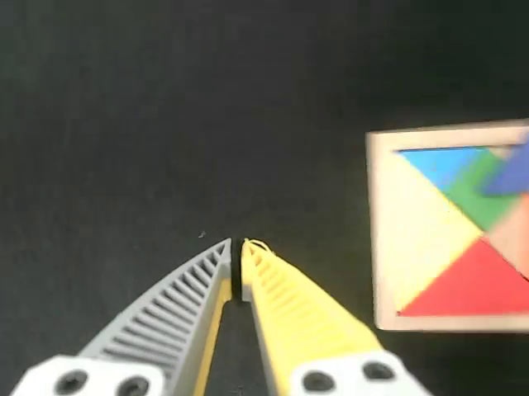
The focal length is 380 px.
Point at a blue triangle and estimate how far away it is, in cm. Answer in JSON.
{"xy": [440, 164], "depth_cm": 21.5}
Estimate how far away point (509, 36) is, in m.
0.206
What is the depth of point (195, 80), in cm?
22.0
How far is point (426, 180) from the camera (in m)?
0.216
